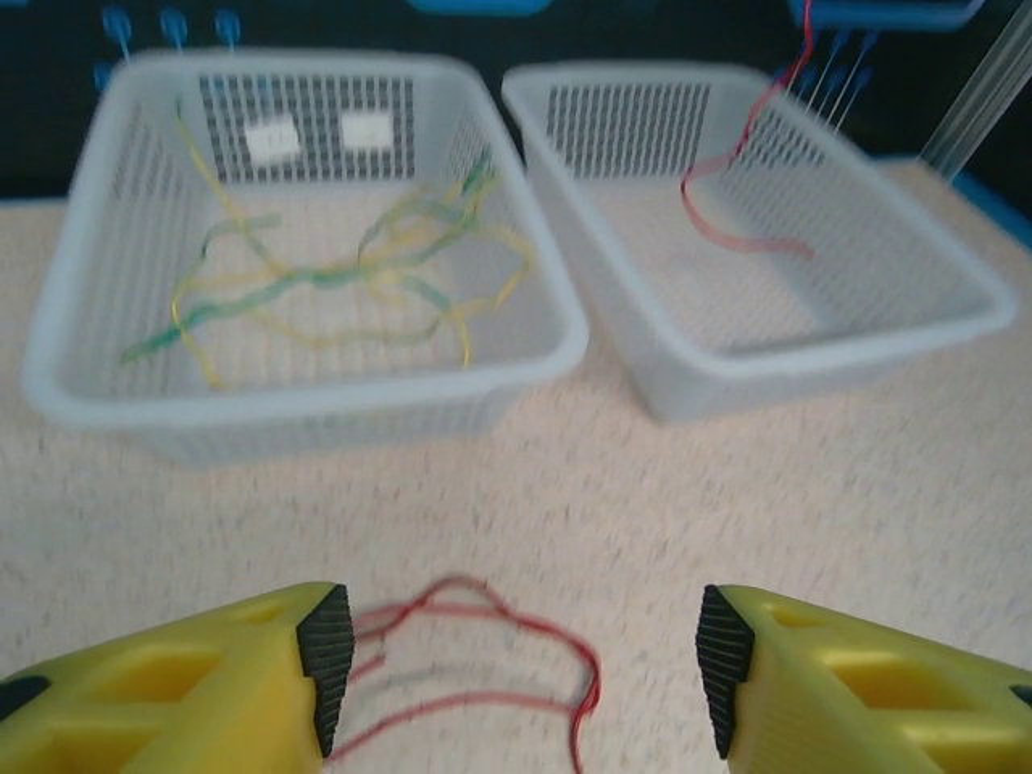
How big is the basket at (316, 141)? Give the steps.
Real size: about 26.3 cm
Opposite edges: (54, 258), (558, 258)
Size in pixels = 558 - 54 = 504 px
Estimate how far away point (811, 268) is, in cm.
52.9
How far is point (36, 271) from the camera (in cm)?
44.7
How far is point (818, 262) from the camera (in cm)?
52.2
